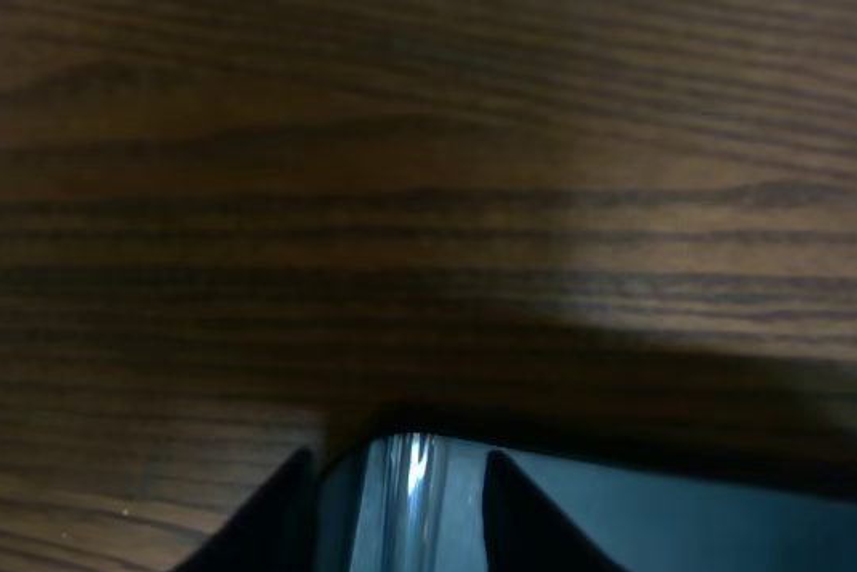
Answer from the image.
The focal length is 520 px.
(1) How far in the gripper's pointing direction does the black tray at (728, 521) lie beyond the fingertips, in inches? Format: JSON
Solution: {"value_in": 1.5}
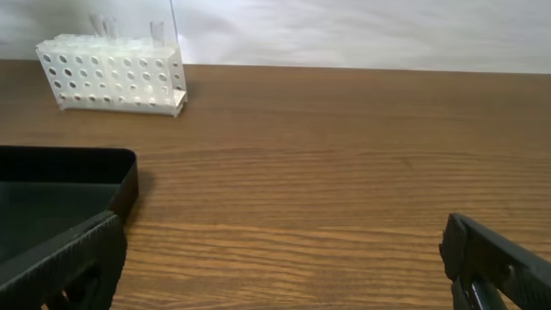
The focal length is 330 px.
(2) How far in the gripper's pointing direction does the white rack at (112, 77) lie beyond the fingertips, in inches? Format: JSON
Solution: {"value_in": 13.8}
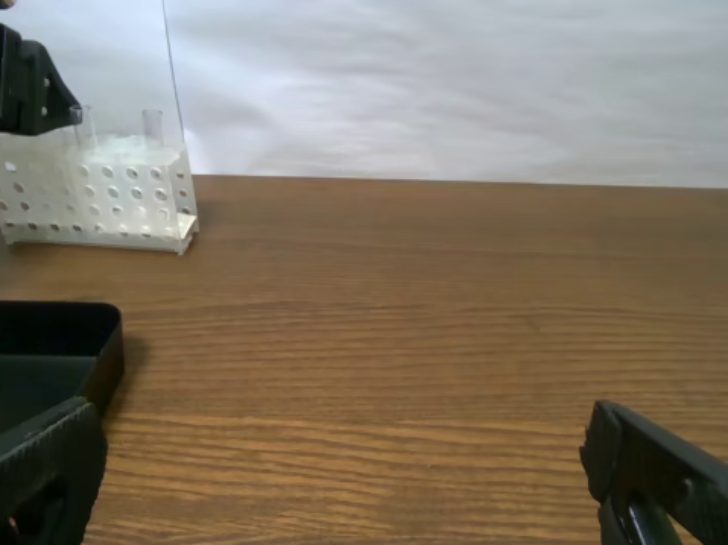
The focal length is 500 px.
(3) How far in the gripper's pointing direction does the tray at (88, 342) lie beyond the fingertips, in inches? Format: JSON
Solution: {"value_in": 8.0}
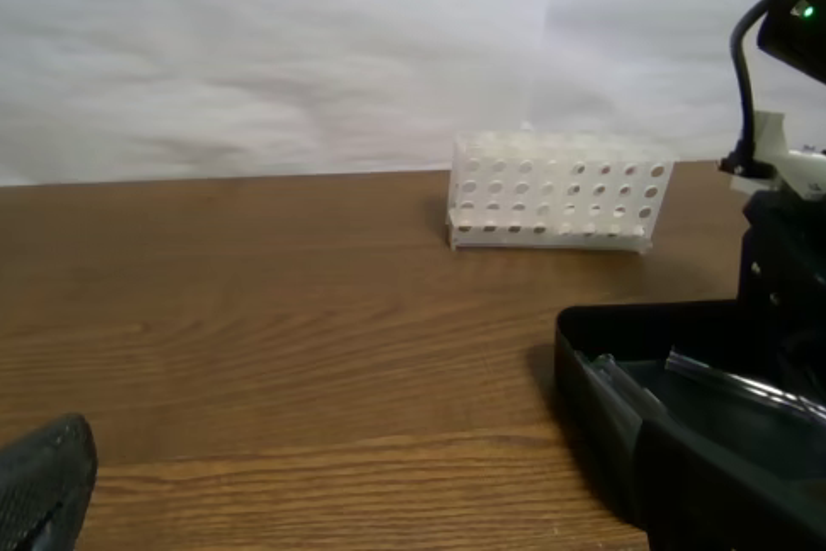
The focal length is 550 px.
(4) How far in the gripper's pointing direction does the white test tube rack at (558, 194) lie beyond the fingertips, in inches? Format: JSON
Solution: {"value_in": 15.4}
